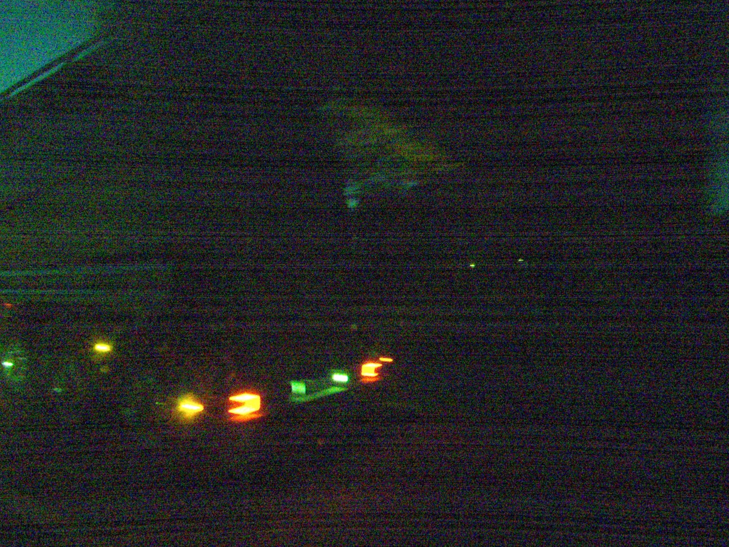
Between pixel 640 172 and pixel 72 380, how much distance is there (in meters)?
13.5

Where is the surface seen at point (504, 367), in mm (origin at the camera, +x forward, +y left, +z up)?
(8543, -2720, -1747)

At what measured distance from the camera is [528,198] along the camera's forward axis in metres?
17.5

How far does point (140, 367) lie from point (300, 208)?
1.82m

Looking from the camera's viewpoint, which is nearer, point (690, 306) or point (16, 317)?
point (16, 317)

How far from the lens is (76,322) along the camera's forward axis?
15.6 feet

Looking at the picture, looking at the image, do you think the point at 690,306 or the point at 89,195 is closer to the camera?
the point at 89,195

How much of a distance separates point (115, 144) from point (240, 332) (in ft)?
6.39

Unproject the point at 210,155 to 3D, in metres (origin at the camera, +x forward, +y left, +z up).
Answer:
(3.46, 1.16, 0.86)

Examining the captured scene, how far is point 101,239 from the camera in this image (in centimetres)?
441

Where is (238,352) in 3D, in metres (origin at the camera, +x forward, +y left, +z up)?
(3.14, 0.86, -0.53)

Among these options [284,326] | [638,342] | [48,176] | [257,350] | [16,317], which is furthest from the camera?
[638,342]

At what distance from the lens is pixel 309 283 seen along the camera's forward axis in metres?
3.53

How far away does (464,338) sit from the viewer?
11.7m

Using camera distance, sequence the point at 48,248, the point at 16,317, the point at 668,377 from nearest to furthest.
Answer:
the point at 48,248
the point at 16,317
the point at 668,377

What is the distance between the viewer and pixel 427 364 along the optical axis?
8887 mm

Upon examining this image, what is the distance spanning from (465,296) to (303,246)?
35.9 feet

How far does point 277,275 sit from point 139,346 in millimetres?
1567

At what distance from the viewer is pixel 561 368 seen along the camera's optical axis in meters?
8.04

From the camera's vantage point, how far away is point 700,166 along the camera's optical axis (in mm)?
13190

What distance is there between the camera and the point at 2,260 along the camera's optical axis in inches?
283

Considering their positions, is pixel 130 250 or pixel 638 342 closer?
pixel 130 250

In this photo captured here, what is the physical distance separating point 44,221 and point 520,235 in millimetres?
24349
